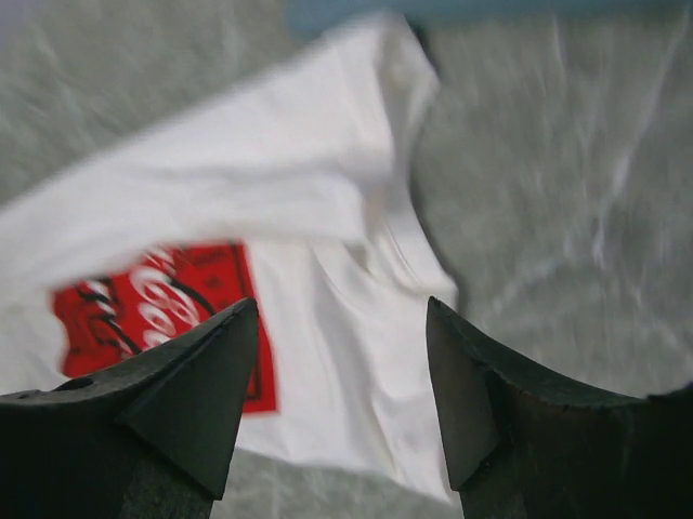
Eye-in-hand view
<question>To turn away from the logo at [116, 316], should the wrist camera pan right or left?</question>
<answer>Right.</answer>
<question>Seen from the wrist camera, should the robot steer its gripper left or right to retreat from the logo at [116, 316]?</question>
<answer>Right.</answer>
